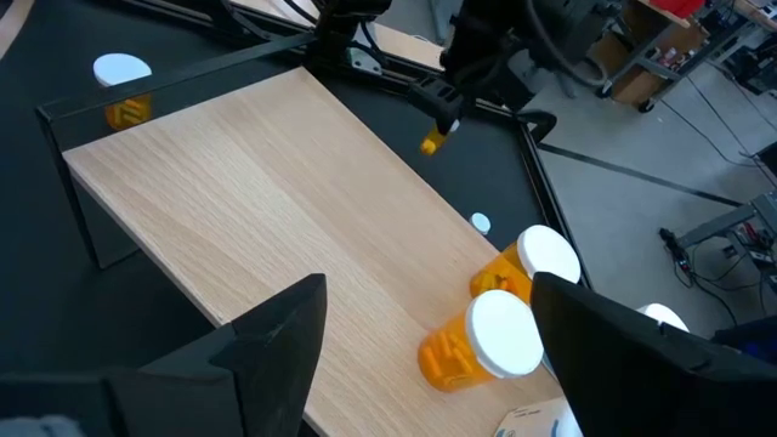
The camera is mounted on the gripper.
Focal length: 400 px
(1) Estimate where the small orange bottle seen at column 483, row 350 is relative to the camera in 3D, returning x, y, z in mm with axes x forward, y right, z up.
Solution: (190, 45, -63)
